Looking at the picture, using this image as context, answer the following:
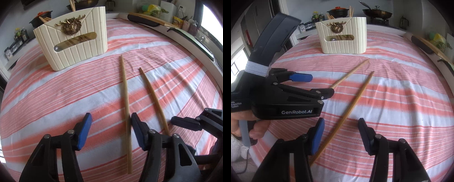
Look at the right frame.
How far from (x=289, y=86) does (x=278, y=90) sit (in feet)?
0.066

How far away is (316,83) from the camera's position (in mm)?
187

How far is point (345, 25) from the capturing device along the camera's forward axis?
181 mm

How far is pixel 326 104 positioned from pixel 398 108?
0.130 metres

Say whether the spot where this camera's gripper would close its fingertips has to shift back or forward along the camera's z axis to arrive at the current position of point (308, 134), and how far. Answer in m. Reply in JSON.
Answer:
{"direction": "back", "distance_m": 0.049}

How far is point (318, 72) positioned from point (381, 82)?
158 mm

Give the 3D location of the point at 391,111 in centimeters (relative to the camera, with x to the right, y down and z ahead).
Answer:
(8.6, 2.6, 12.5)

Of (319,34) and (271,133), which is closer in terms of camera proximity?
(271,133)

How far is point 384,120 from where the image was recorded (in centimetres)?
11.9

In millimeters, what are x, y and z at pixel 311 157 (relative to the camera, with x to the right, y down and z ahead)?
(-44, 89, 97)

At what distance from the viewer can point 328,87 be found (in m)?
0.175

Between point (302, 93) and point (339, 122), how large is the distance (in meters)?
0.069

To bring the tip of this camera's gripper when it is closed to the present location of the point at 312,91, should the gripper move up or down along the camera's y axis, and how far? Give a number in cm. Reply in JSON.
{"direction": "up", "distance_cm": 4.4}

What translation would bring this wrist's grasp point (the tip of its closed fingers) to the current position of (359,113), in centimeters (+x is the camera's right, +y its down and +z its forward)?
(2.9, -1.0, 0.4)

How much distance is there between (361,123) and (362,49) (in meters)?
0.231

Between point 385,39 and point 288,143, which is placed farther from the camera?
point 385,39

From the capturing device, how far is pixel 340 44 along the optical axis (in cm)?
23.8

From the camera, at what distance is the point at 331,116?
0.447 ft

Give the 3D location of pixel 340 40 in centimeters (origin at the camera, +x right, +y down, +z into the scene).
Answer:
(-0.2, -17.6, 22.8)

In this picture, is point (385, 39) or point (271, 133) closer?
point (271, 133)

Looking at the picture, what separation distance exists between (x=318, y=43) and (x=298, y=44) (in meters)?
0.234

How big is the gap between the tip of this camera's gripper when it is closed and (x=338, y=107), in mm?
24

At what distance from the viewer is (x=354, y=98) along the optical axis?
15.1cm

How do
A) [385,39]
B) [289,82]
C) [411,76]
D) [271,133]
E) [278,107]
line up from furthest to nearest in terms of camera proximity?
1. [385,39]
2. [289,82]
3. [411,76]
4. [271,133]
5. [278,107]

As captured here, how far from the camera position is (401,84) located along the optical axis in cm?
15.5

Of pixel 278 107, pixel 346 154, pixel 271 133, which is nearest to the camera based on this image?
pixel 278 107

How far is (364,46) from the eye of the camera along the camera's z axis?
0.234m
